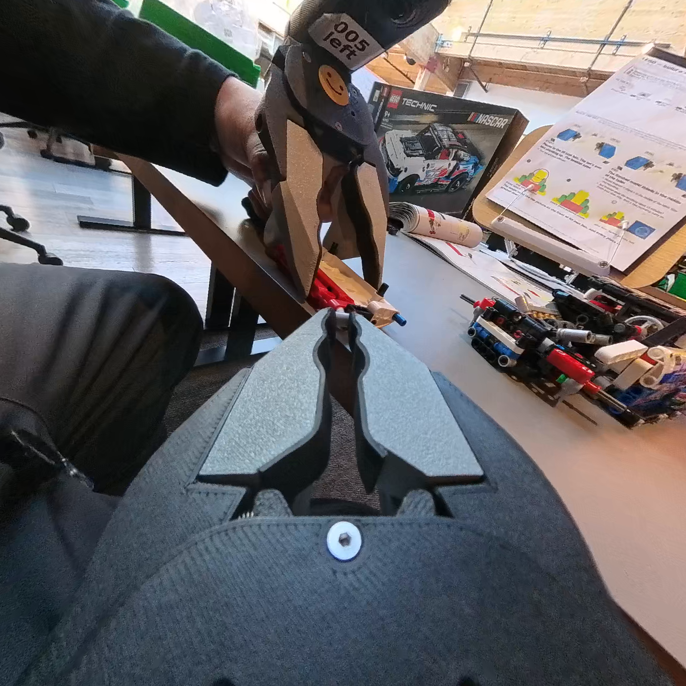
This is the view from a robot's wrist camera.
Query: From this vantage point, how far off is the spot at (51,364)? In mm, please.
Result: 221
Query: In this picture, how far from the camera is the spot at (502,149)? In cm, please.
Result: 62.4
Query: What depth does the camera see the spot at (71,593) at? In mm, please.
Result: 125
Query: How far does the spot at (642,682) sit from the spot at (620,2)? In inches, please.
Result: 274.8
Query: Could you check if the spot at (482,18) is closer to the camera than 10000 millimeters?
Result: Yes
